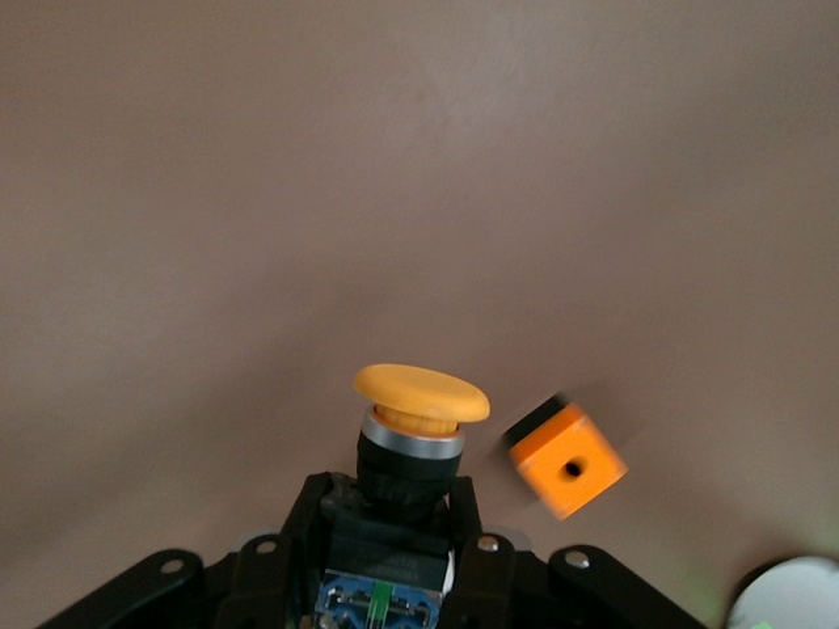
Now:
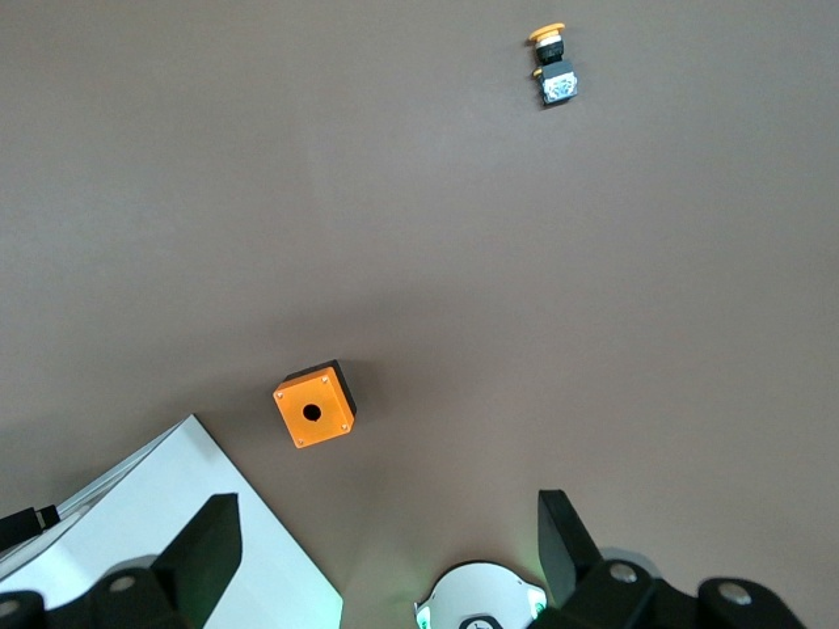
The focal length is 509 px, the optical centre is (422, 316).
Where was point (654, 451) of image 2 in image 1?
out of view
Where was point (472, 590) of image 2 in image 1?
[796, 602]
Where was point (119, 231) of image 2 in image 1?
[250, 332]
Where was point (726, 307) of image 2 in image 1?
out of view
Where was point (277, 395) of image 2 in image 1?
[527, 463]
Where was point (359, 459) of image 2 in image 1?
[612, 497]
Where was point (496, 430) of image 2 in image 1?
[762, 408]
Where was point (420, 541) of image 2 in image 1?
[701, 564]
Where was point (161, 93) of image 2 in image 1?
[254, 139]
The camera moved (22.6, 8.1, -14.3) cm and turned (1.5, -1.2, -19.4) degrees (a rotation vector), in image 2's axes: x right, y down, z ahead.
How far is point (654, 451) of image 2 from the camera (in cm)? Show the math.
In image 1: out of view, so can't triangulate
Depth: about 68.3 cm
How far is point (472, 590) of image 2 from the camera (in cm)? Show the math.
In image 1: (796, 602)
Lens distortion: small
With the camera's turn undone = (796, 602) rotated by (-1.5, 1.2, 19.4) degrees = (696, 738)
Disparity in x = 696 - 472 = 224 px
Pixels from centre = 696 - 422 = 274 px
Depth = (focal length * move right - pixels from centre * move ahead) / disparity = (509 * 22.6 - 274 * (-14.3)) / 224 = (11503.4 - (-3918.2)) / 224 = 15421.6 / 224 = 68.8 cm
